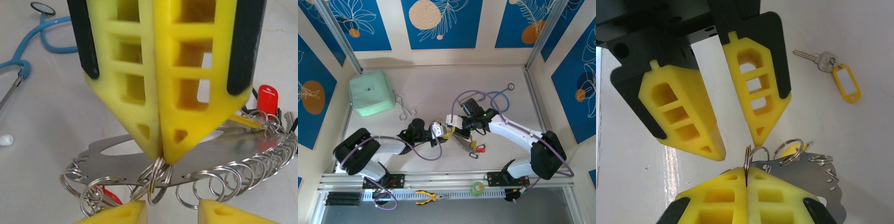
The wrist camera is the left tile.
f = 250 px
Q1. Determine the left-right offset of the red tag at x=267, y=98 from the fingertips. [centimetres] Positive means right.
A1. 10

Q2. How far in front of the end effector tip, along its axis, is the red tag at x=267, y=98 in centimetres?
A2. 16

